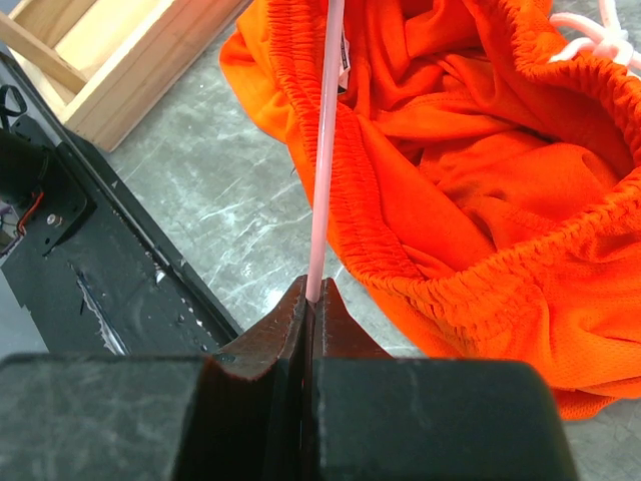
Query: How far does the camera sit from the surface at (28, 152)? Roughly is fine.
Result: 15 inches
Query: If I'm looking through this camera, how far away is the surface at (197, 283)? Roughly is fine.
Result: 12 inches
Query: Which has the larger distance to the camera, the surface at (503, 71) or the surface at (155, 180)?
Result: the surface at (155, 180)
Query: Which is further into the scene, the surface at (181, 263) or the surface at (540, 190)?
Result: the surface at (181, 263)
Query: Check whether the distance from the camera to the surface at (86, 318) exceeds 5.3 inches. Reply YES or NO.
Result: YES
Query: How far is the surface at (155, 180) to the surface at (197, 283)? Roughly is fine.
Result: 5 inches
